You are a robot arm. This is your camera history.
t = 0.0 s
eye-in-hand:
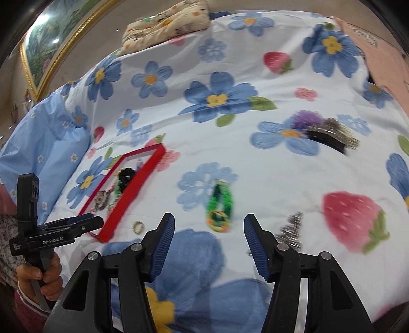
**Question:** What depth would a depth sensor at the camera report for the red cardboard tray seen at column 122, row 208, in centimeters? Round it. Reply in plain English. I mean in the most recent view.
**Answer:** Depth: 29 cm.

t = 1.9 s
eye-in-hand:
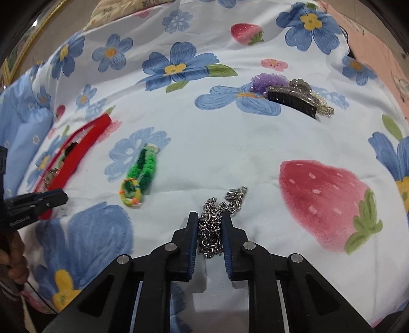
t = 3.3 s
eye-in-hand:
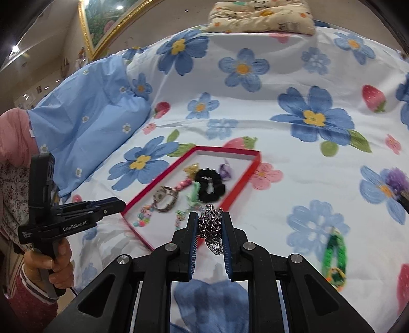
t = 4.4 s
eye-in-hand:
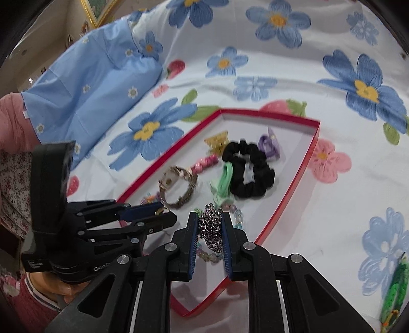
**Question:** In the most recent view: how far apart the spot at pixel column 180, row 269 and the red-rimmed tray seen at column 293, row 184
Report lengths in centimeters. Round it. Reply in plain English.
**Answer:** Close to 13 cm.

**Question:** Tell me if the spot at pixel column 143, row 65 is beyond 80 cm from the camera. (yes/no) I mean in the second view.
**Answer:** no

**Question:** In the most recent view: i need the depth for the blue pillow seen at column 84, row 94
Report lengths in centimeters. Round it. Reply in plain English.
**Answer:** 51 cm, roughly.

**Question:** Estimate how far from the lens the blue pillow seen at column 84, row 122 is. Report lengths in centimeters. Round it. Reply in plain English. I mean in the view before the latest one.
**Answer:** 64 cm from the camera.

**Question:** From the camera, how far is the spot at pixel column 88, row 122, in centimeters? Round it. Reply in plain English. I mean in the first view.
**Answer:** Estimated at 68 cm.

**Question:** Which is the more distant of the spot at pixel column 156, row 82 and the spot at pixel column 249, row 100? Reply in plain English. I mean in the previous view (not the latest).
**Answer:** the spot at pixel column 156, row 82

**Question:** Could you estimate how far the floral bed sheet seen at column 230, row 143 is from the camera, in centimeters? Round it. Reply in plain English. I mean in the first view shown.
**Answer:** The floral bed sheet seen at column 230, row 143 sits about 33 cm away.

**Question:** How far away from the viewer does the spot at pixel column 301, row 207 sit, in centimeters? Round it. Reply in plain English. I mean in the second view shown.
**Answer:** Looks like 11 cm.

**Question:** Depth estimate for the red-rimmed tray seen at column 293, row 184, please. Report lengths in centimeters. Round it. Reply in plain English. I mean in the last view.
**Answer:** The red-rimmed tray seen at column 293, row 184 sits about 14 cm away.

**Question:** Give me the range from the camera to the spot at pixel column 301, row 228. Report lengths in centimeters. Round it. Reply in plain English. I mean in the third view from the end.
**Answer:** The spot at pixel column 301, row 228 sits about 10 cm away.

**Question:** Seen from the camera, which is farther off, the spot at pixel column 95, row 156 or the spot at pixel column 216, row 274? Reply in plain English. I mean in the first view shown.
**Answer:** The more distant is the spot at pixel column 95, row 156.

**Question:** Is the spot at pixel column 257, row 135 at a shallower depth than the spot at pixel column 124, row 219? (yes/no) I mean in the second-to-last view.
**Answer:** no

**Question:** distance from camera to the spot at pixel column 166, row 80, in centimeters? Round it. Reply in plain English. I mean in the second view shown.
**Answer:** Maybe 37 cm.

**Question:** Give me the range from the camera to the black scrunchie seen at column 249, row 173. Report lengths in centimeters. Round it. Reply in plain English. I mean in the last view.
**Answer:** Roughly 20 cm from the viewpoint.

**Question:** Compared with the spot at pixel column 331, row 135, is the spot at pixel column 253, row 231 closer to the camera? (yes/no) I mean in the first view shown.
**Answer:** yes

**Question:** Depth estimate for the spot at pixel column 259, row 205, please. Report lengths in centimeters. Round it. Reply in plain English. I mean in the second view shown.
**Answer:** Roughly 12 cm from the viewpoint.

